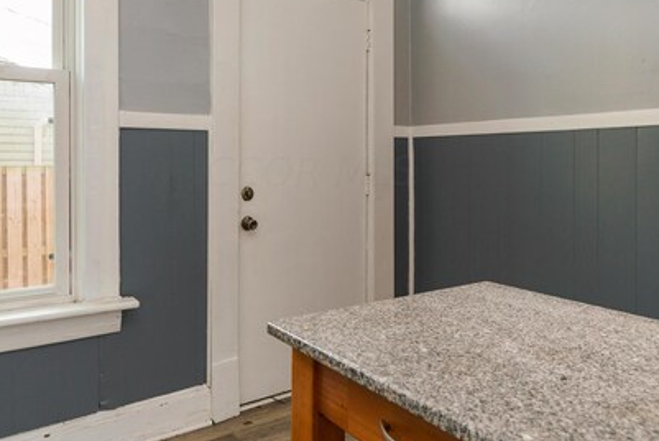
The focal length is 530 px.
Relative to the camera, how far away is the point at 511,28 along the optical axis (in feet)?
8.20

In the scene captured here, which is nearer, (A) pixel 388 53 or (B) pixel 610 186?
(B) pixel 610 186

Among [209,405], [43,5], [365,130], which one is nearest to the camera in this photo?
[43,5]

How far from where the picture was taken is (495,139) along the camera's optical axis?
2.62m

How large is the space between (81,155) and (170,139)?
0.36 meters

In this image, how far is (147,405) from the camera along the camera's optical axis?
7.39 ft

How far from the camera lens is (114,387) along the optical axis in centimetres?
218

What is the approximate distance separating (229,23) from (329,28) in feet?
1.98

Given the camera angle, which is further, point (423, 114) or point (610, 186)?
point (423, 114)

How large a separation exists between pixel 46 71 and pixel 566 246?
229 cm

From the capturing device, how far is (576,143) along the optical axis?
2.31m

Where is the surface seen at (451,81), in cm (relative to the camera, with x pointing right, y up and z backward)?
(66, 76, -283)

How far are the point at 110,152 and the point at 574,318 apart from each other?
173 cm

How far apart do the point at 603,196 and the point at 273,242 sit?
1.48 m

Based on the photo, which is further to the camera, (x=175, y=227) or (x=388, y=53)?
(x=388, y=53)

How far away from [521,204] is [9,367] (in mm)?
2250

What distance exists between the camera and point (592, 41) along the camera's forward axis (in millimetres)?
2223

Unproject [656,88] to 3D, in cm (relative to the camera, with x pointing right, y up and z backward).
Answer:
(127, 52, -205)

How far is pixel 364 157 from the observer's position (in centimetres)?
291

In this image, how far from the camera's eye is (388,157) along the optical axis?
2985mm

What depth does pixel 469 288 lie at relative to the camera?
1.37 m

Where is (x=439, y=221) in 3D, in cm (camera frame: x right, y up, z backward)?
(61, 0, -295)

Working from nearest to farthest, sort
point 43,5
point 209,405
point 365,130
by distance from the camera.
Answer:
point 43,5 → point 209,405 → point 365,130
